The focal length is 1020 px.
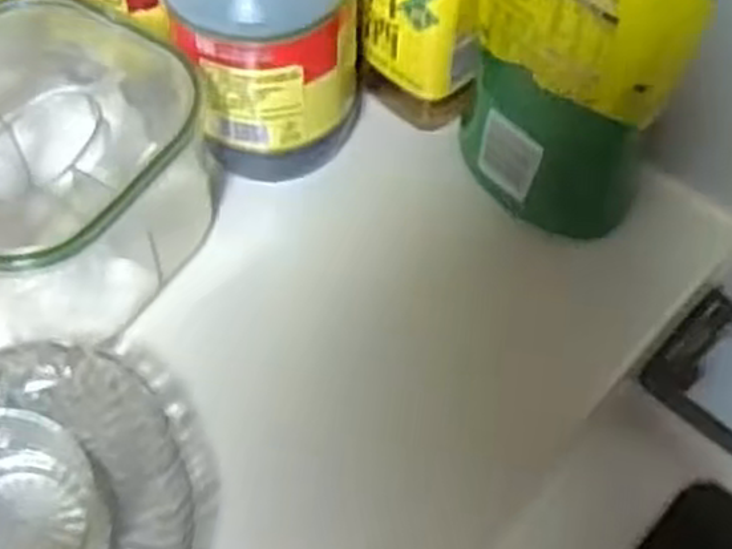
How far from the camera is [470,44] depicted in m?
0.482

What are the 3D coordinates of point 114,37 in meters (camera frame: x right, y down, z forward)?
(-0.122, -0.115, 0.477)

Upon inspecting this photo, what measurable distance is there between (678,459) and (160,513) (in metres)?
0.254

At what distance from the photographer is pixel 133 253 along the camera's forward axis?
0.486 metres

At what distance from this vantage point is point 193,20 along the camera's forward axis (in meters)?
0.429

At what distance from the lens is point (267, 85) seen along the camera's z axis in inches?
18.09

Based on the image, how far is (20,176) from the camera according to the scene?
48.2 centimetres

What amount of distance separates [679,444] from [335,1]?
0.272 m

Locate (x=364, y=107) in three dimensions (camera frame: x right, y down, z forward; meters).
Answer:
(-0.002, -0.093, 0.557)

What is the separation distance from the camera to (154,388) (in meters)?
0.456

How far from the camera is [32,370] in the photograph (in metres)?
0.461

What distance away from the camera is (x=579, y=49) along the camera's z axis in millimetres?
408

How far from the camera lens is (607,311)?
1.767 feet

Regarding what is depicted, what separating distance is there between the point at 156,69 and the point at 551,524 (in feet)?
0.964

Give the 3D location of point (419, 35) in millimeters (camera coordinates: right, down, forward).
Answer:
(25, -115, 485)
